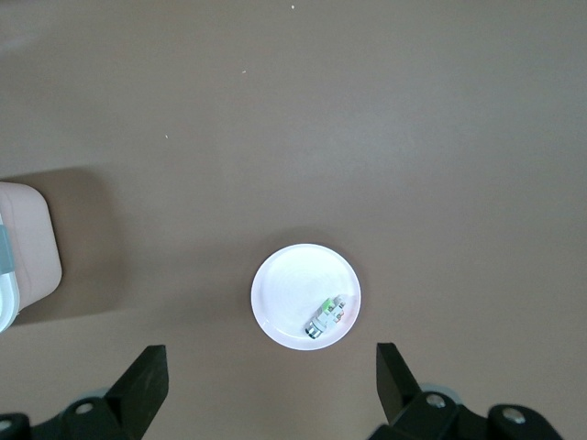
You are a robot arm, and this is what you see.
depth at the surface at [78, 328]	63 centimetres
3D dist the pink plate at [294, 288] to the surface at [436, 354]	27 centimetres
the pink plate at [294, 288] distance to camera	60 centimetres
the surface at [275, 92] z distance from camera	58 centimetres
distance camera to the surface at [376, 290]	61 centimetres
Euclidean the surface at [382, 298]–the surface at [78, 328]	54 centimetres
